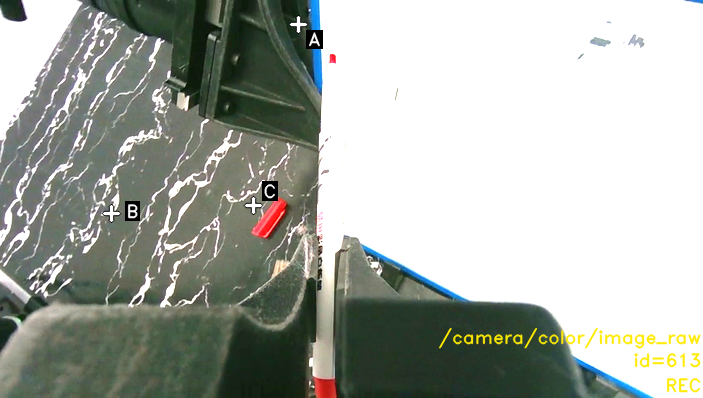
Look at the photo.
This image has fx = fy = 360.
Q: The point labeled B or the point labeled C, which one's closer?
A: the point labeled C
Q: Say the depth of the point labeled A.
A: 19.5 cm
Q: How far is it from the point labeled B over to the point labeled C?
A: 19.2 cm
